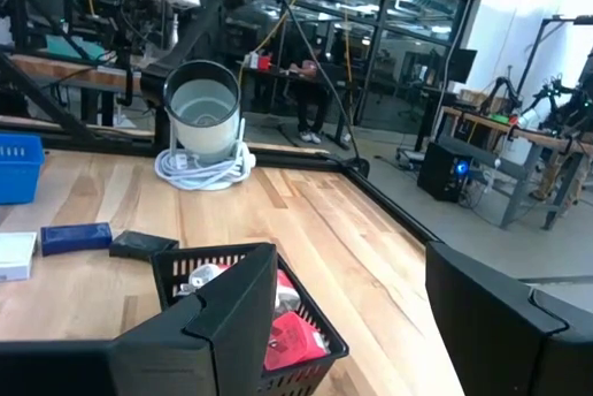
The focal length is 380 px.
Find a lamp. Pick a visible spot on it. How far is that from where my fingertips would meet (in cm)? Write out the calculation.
Where the fingertips would meet: at (360, 266), depth ≈ 10.9 cm
Lamp: at (214, 162), depth ≈ 62.0 cm
Forward = object depth − fingertip depth = 62.0 − 10.9 = 51.1 cm
Right of the fingertips ≈ -19.3 cm
Down from the fingertips ≈ -8.4 cm
Total distance = √(forward² + right² + down²) = √(51.1² + (-19.3)² + (-8.4)²) = 55.3 cm
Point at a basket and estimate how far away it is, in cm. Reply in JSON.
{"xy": [291, 382], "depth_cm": 25.2}
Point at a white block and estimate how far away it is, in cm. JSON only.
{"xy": [5, 266], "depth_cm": 32.3}
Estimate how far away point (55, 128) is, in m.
0.67
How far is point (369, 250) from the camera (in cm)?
52.9
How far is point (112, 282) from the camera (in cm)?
35.5
